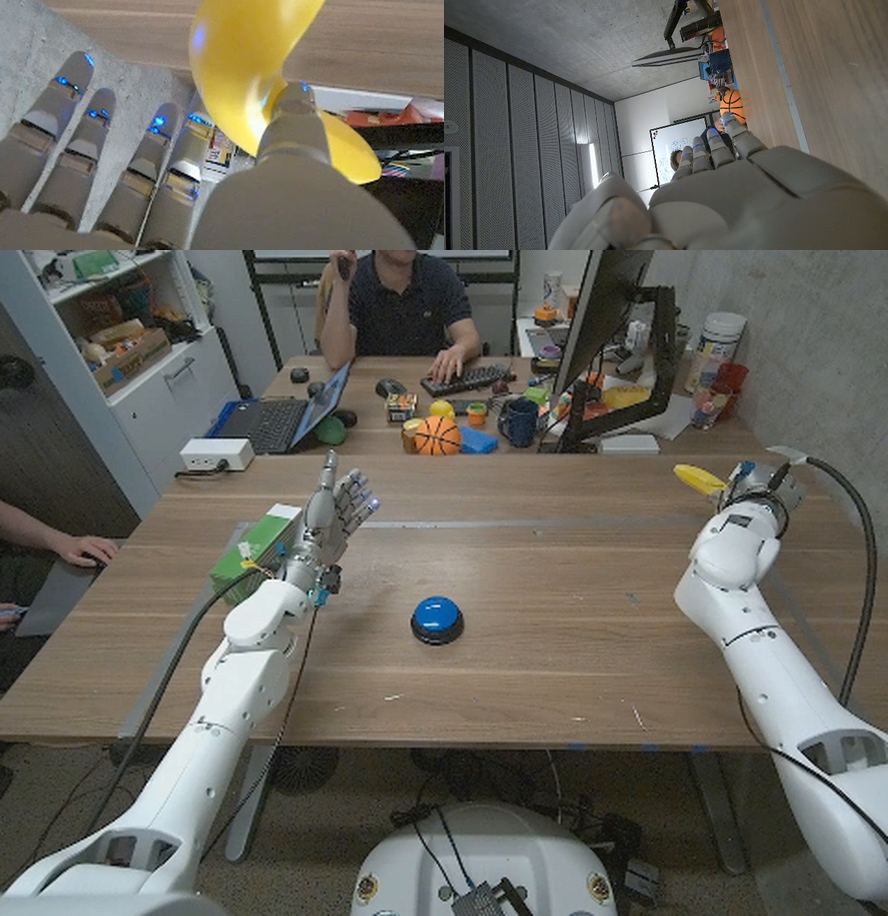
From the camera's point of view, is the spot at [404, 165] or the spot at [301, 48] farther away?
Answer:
The spot at [404, 165]
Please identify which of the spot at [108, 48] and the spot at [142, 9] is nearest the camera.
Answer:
The spot at [142, 9]
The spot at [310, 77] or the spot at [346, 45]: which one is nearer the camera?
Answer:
The spot at [346, 45]
